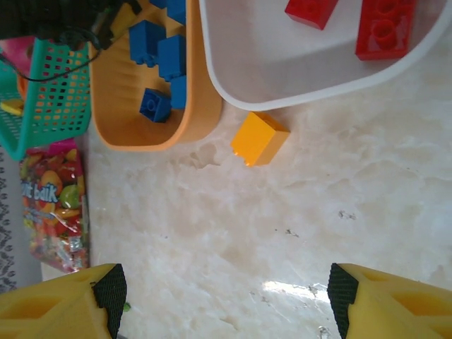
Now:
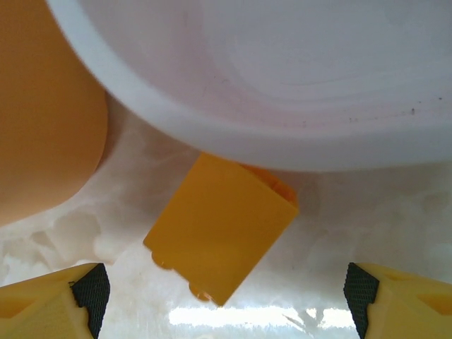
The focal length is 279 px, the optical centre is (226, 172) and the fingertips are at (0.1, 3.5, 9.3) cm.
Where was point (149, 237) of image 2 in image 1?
[232, 142]
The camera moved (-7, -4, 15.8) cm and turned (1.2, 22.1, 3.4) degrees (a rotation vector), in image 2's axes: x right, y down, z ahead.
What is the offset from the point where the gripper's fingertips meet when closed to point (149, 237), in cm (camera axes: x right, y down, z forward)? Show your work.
Match in image 1: (232, 142)
Lens distortion: small
Without the rotation = (232, 142) rotated by (-1.2, -22.1, -3.4) degrees = (118, 149)
Parallax in y = 149 - 237 = -88 px
Pixels from centre = 149 - 172 = -23 px
Depth = (focal length * move down - pixels from centre * move ahead) / parallax = (279 * (-4) - (-23) * 15.8) / (-88) = (-1116 - (-363.4)) / (-88) = -752.6 / (-88) = 8.6 cm
Right of the camera = (x - centre x) * depth / focal length = (149 - 226) * 8.6 / 279 = -2.4 cm
Down from the camera = (y - centre y) * depth / focal length = (237 - 172) * 8.6 / 279 = 2.0 cm
Offset = (right, down, depth) - fingertips = (-2.4, 2.0, 8.6) - (0.1, 3.5, 9.3) = (-2.5, -1.5, -0.7) cm
Would the fingertips close on that exact spot? maybe
